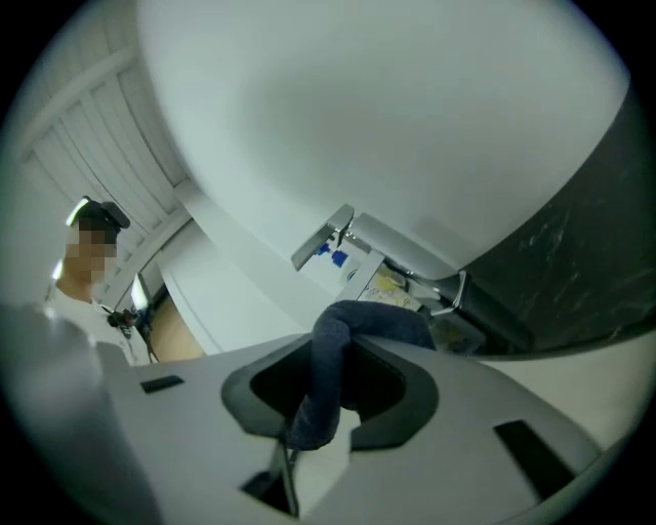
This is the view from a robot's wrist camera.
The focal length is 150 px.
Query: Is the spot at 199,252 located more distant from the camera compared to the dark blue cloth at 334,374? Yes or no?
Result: yes
